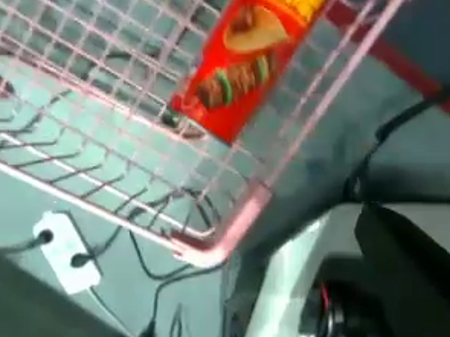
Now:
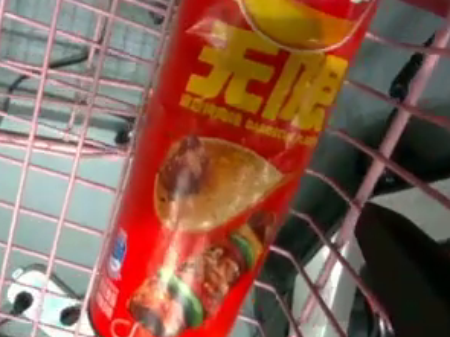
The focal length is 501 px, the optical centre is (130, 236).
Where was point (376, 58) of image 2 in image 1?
[373, 117]
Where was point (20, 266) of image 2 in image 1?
[51, 208]
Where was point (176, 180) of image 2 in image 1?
[240, 26]
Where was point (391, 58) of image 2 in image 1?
[384, 119]
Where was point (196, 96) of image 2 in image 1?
out of view
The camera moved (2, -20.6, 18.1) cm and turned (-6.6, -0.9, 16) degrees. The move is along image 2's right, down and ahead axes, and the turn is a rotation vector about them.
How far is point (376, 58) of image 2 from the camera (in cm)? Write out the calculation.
Same point in image 1: (373, 117)
Lens distortion: small
With the camera's turn undone = (373, 117) rotated by (6.6, 0.9, -16) degrees = (341, -14)
Shift in y = -14 - 58 = -72 px
Pixels from centre = -14 - 236 = -250 px
Depth = (focal length · move down - pixels from centre · move ahead) / shift = (501 · (-20.6) - (-250) · 18.1) / (-72) = (-10320.6 - (-4525)) / (-72) = -5795.6 / (-72) = 80.5 cm
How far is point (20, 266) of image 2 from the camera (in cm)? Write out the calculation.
Same point in image 1: (51, 208)
Lens distortion: small
With the camera's turn undone = (51, 208) rotated by (6.6, 0.9, -16) degrees = (45, 172)
Shift in y = 172 - 266 = -94 px
Pixels from centre = 172 - 236 = -64 px
Depth = (focal length · move down - pixels from centre · move ahead) / shift = (501 · (-20.6) - (-64) · 18.1) / (-94) = (-10320.6 - (-1158.4)) / (-94) = -9162.2 / (-94) = 97.5 cm
